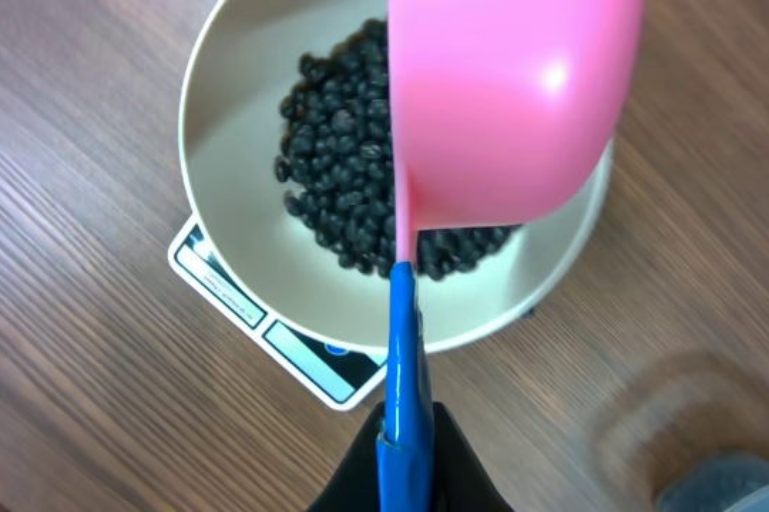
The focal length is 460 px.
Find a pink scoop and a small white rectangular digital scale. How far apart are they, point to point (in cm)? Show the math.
Pink scoop: at (523, 54), depth ≈ 8.1 cm
Small white rectangular digital scale: at (339, 374), depth ≈ 28.8 cm
Difference in the image plane ≈ 12.8 cm
Depth difference = 28.8 - 8.1 = 20.7 cm
Straight-line distance = √(difference in the image plane² + depth difference²) = √(12.8² + 20.7²) = 24.3 cm
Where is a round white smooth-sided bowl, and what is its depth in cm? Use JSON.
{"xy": [329, 300], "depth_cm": 22.6}
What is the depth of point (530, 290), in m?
0.19
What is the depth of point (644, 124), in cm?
26.8
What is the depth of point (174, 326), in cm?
31.1
